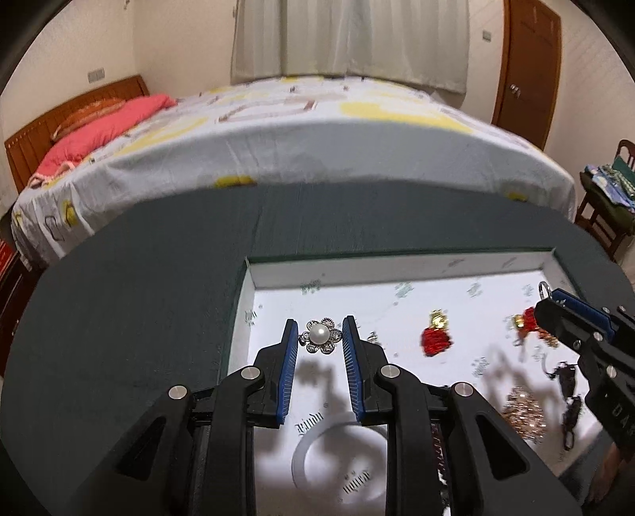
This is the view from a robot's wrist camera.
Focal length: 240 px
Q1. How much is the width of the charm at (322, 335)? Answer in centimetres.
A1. 1.9 cm

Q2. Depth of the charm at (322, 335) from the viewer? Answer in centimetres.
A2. 13.0 cm

